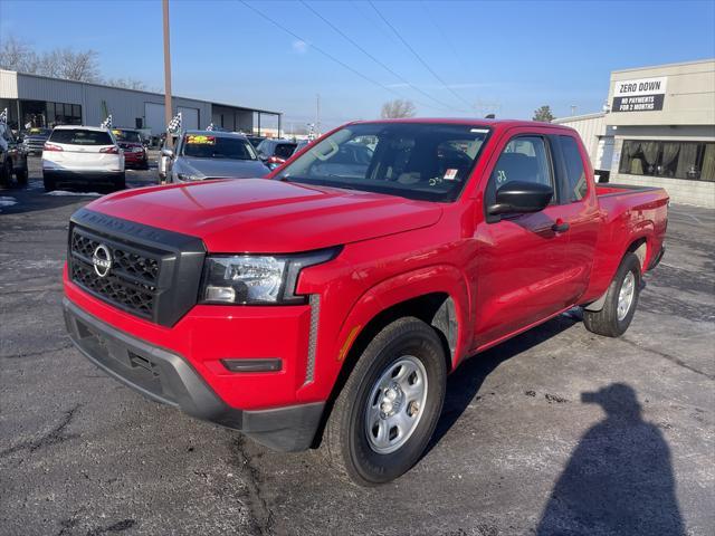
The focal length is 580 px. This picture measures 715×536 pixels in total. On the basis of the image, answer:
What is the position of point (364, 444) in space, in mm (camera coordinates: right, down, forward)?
(37, 891, 2922)

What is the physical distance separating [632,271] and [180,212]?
15.4 feet

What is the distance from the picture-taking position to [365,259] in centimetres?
263

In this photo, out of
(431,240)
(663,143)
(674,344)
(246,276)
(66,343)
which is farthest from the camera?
(663,143)

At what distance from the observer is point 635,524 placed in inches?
114

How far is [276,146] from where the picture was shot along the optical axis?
18.2 m

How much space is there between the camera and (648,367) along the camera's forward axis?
16.8 ft

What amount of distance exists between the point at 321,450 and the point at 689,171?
2560cm

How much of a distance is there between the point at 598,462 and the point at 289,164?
293 cm

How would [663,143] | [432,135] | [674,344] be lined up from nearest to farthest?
[432,135], [674,344], [663,143]

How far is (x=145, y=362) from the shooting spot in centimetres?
266

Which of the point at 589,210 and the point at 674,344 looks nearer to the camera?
the point at 589,210

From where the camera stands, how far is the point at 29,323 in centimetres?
517

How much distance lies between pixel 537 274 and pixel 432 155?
42.9 inches

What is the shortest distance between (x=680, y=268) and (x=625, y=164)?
19157mm

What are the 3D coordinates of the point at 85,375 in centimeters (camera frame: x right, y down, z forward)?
(-196, 78, 418)

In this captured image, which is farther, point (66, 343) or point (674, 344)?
point (674, 344)

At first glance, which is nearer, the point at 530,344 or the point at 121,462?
the point at 121,462

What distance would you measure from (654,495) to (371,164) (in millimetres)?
2621

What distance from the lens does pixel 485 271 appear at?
342 cm

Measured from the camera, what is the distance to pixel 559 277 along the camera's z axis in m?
4.29

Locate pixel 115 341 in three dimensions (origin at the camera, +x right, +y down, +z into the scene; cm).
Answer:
(-114, 35, 274)

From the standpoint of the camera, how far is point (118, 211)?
2.94 meters
